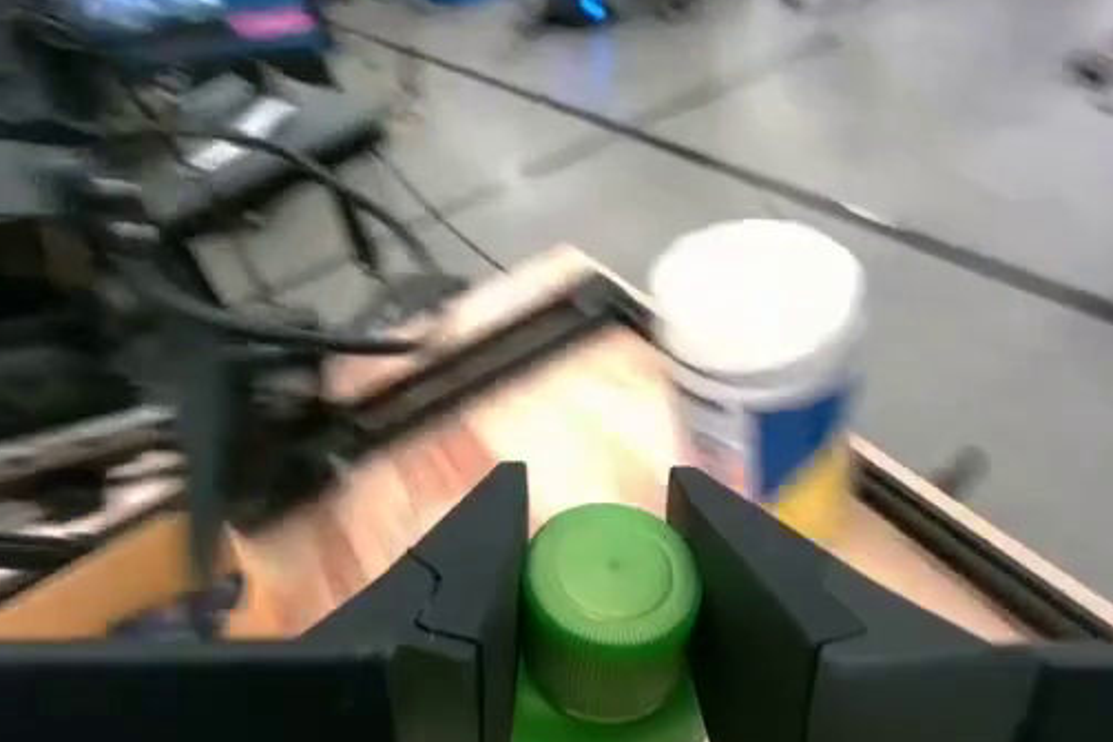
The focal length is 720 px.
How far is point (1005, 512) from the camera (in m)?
1.503
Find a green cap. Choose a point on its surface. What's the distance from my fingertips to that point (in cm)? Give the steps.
Where the fingertips would meet: pixel (604, 498), depth ≈ 10.9 cm
Green cap: pixel (611, 576), depth ≈ 8.5 cm
Ahead = object depth - fingertip depth = 8.5 - 10.9 = -2.4 cm
Right of the fingertips ≈ -0.2 cm
Down from the fingertips ≈ 0.5 cm
Distance = √(ahead² + right² + down²) = √((-2.4)² + (-0.2)² + 0.5²) = 2.5 cm
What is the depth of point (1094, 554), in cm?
138.8
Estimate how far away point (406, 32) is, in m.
5.732
